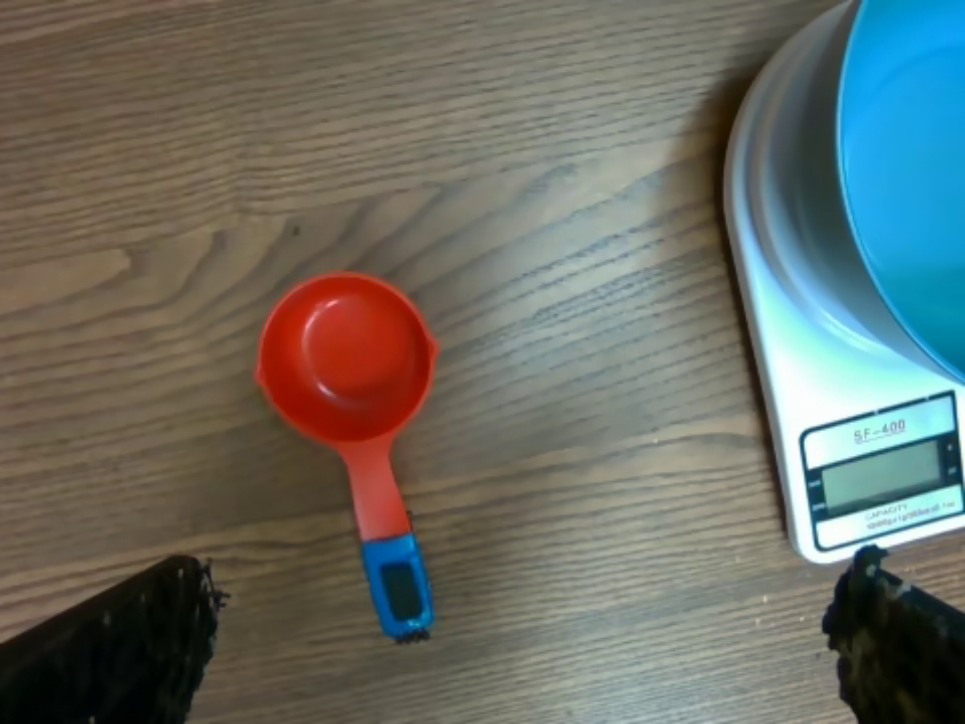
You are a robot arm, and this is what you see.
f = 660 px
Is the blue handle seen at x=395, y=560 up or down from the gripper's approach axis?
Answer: down
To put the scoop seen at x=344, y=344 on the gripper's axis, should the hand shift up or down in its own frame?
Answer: down
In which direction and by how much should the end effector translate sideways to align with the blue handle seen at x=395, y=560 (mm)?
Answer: 54 mm to the left
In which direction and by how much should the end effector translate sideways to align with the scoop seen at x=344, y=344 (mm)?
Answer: 75 mm to the left
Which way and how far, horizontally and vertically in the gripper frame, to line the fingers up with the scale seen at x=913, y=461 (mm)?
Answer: 158 mm to the right and 83 mm down
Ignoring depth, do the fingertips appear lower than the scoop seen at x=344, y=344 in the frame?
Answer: yes
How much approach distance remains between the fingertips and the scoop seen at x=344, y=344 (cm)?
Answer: 16.8 cm
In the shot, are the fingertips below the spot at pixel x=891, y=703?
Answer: no
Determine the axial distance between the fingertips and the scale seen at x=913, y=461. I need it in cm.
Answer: 15.3 cm
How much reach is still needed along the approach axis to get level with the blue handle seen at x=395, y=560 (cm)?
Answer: 12.8 cm
